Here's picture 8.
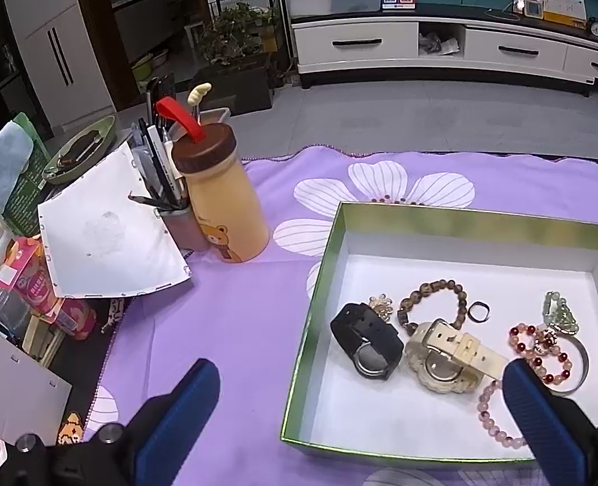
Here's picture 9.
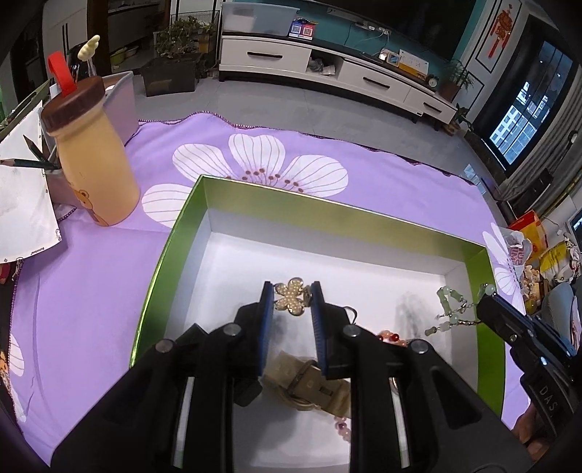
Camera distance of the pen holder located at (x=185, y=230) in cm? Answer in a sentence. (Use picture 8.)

Relative to the camera, the pen holder located at (x=185, y=230) sits at a depth of 37.6 centimeters.

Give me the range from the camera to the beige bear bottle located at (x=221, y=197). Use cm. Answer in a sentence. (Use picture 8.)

The camera depth at the beige bear bottle located at (x=221, y=197) is 32.6 centimeters.

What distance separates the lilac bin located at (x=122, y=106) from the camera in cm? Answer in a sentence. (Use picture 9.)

From where the picture was taken, the lilac bin located at (x=122, y=106) is about 19.6 centimeters away.

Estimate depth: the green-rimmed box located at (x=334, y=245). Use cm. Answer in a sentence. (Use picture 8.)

The green-rimmed box located at (x=334, y=245) has a depth from the camera of 28.9 centimeters.

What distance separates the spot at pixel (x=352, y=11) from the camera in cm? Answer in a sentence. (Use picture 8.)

By my estimate, the spot at pixel (x=352, y=11) is 139.6 centimeters from the camera.

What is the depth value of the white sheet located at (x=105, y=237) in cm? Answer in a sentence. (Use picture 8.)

The camera's distance to the white sheet located at (x=105, y=237) comes out to 35.1 centimeters.

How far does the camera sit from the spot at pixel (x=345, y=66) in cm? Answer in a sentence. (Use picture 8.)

From where the picture was taken, the spot at pixel (x=345, y=66) is about 158.1 centimeters away.

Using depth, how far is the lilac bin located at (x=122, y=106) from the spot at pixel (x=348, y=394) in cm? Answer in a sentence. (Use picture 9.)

As the crow flies, the lilac bin located at (x=122, y=106) to the spot at pixel (x=348, y=394) is 37.3 centimeters.

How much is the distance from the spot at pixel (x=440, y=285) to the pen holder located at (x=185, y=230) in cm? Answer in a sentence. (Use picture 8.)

The spot at pixel (x=440, y=285) and the pen holder located at (x=185, y=230) are 27.4 centimeters apart.

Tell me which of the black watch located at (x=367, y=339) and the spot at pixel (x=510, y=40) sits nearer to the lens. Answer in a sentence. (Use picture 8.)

In the depth comparison of the black watch located at (x=367, y=339) and the spot at pixel (x=510, y=40), the closer one is the black watch located at (x=367, y=339).

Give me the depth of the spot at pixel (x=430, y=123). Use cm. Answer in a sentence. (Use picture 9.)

The distance between the lens and the spot at pixel (x=430, y=123) is 174.4 centimeters.

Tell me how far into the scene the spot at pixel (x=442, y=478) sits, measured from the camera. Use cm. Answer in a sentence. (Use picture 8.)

The camera sees the spot at pixel (x=442, y=478) at a depth of 19.7 centimeters.

